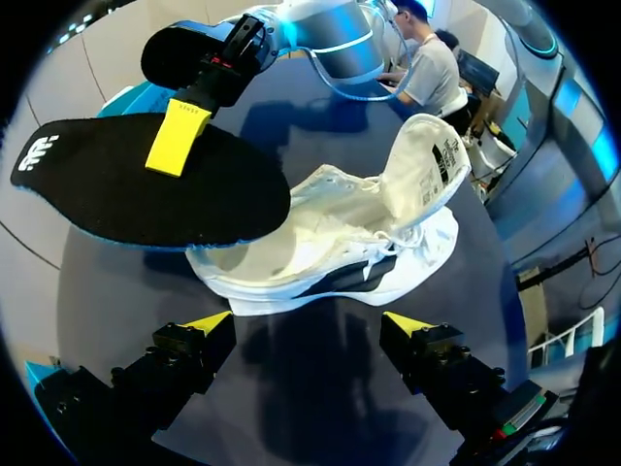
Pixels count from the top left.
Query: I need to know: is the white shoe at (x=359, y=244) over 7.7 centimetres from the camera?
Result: Yes.
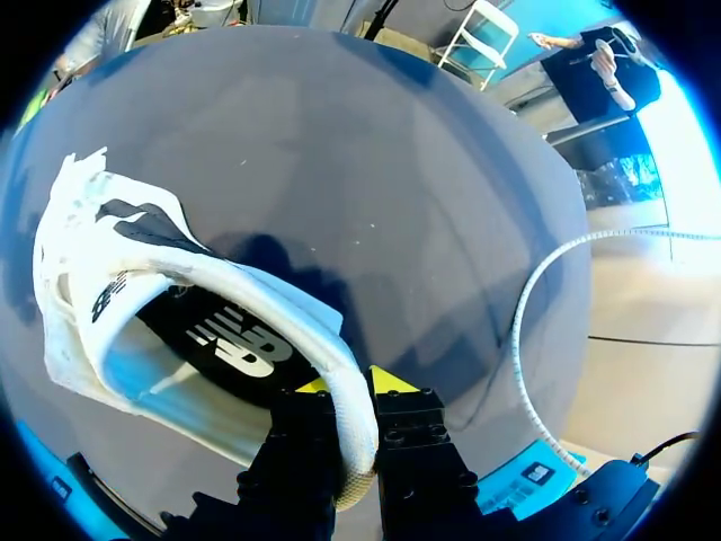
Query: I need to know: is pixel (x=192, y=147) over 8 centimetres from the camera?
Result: Yes.
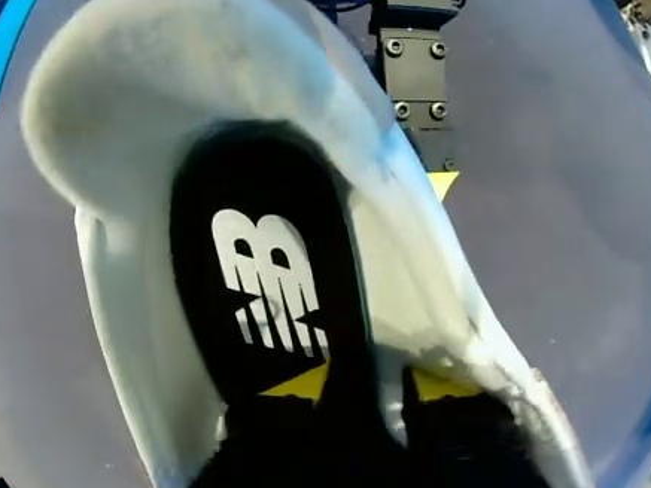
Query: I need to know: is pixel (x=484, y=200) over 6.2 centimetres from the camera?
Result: Yes.
